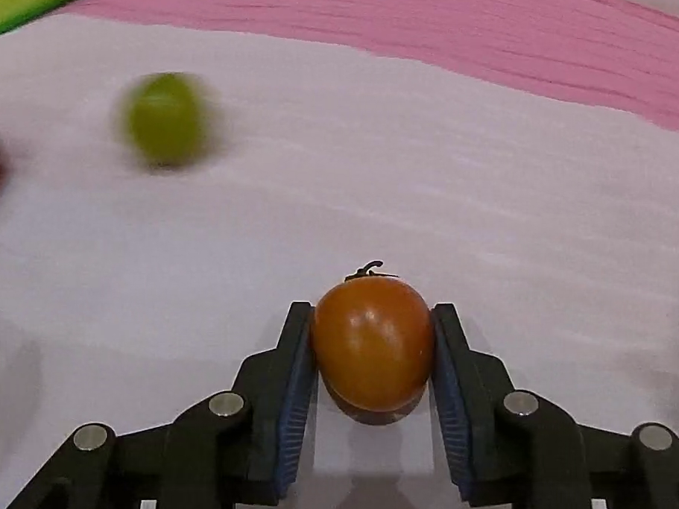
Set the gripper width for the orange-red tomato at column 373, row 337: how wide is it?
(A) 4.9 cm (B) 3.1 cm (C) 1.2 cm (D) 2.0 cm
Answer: B
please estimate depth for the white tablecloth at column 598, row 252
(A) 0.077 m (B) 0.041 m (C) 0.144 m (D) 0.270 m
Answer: C
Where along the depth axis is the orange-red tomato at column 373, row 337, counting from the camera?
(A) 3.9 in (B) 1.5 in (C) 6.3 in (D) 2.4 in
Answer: A
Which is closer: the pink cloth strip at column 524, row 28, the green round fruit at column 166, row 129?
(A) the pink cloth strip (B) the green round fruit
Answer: B
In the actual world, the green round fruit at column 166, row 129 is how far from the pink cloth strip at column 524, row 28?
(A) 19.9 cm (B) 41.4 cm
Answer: A
